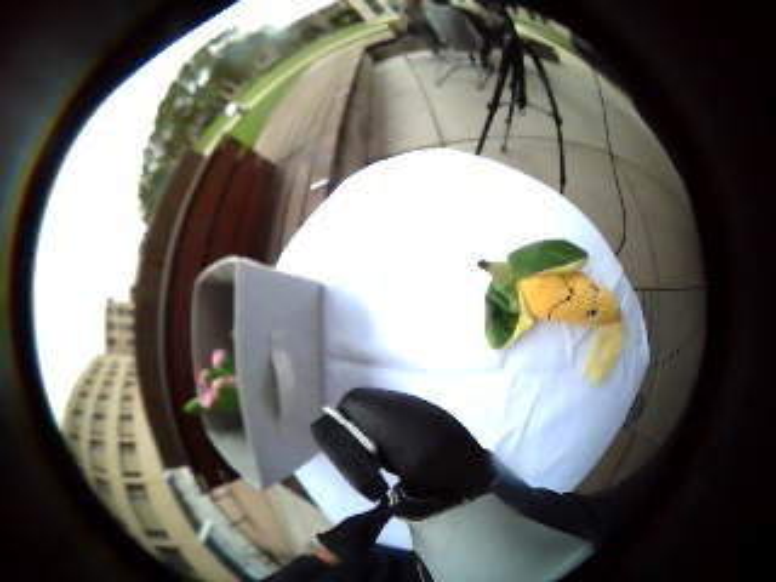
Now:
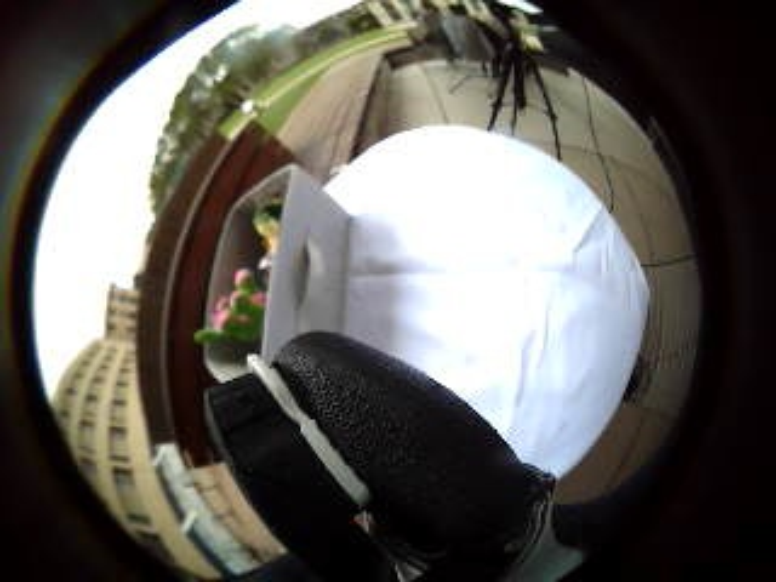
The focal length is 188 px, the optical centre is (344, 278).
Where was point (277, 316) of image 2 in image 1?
[255, 431]
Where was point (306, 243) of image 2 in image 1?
[272, 352]
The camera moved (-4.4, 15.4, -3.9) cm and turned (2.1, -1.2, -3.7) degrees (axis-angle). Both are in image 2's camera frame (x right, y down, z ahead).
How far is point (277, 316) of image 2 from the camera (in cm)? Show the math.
Same point in image 1: (255, 431)
Lens distortion: too large to triangulate
Estimated depth ~ 22.0 cm
